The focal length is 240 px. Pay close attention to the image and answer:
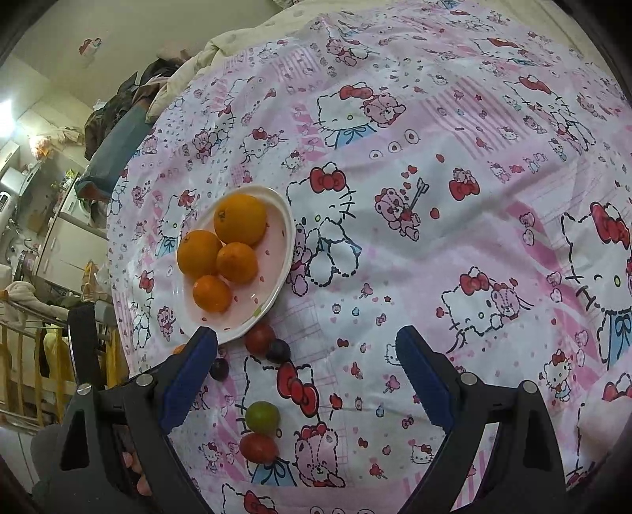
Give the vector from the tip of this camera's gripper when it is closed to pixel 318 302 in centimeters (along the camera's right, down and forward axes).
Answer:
(0.9, -0.2, 8.1)

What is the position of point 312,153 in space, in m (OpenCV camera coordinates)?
(0.007, -0.133, 0.274)

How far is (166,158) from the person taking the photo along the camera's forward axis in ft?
1.560

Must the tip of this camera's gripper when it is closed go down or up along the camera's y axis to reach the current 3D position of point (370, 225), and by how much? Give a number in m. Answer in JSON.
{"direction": "up", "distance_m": 0.070}

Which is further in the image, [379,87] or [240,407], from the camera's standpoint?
[379,87]

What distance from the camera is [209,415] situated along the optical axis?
21.8cm

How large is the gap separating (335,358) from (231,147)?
0.365m

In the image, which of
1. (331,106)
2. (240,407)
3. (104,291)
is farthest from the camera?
(104,291)

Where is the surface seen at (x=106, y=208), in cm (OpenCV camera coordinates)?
(-72.7, -19.8, 64.9)

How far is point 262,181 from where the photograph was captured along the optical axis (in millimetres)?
310

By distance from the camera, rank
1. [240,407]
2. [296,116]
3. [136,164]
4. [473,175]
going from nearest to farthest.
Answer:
[473,175]
[240,407]
[296,116]
[136,164]

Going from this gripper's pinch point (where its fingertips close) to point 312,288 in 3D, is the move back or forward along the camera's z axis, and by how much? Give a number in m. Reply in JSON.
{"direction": "forward", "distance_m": 0.089}

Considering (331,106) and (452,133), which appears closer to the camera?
(452,133)

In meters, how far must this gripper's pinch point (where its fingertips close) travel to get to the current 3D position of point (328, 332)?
0.072

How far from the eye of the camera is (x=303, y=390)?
19.0 cm

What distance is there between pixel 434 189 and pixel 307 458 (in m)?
0.249

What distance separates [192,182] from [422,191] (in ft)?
1.275

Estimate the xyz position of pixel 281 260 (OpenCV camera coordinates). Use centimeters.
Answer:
(-2.6, -0.3, 25.2)

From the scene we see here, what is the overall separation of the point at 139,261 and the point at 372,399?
1.416 ft

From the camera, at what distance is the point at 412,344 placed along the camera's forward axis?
0.092m

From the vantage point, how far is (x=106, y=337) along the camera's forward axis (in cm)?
110.0

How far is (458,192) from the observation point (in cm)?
17.1

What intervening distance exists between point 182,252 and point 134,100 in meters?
0.842

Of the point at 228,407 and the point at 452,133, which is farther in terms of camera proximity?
the point at 228,407

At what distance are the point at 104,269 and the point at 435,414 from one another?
88.27 inches

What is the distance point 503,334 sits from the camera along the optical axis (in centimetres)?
12.4

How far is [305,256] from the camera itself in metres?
0.236
